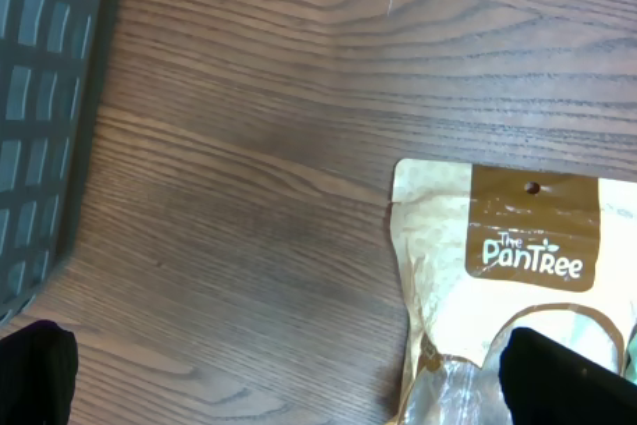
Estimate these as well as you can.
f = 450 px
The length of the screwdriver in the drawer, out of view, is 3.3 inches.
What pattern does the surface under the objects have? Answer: It has a brown wood-grain pattern with darker streaks.
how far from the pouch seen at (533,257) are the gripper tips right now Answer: 204 mm.
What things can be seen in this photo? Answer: A packaged pouch, part of a plastic basket, a wood-grain surface and two dark gripper fingers are in view.
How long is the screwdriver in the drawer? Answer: The screwdriver in the drawer is 3.3 inches long.
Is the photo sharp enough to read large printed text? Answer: Yes, it's clear enough.
